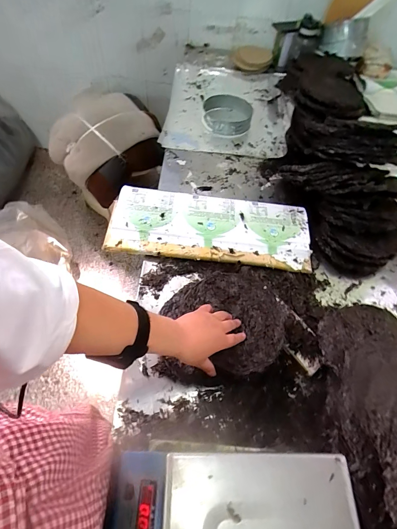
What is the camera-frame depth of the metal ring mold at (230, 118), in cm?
104.5
